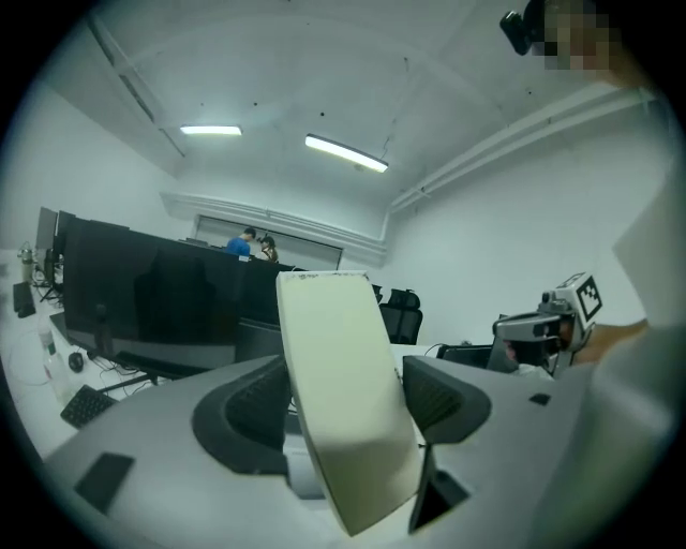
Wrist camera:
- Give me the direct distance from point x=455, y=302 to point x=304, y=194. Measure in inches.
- About 132.6 in.
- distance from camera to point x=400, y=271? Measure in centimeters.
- About 305.0 cm.
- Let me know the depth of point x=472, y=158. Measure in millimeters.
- About 1391 mm.
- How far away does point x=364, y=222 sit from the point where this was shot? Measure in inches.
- About 140.2 in.
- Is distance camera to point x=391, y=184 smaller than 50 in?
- Nope.
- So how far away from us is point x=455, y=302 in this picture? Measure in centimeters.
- About 173.5 cm.
